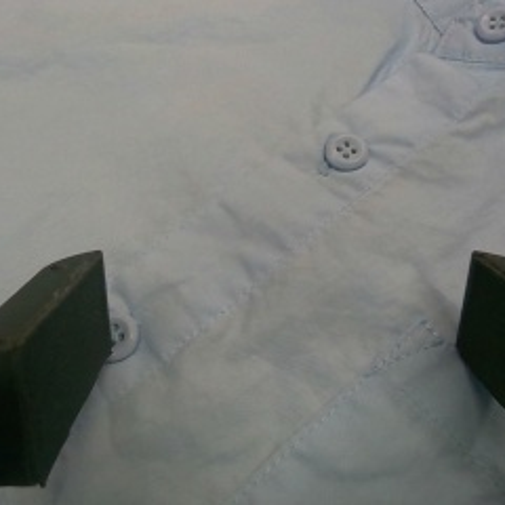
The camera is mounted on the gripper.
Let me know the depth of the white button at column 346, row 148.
The white button at column 346, row 148 sits about 120 millimetres away.
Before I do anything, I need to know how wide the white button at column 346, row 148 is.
Maybe 12 millimetres.
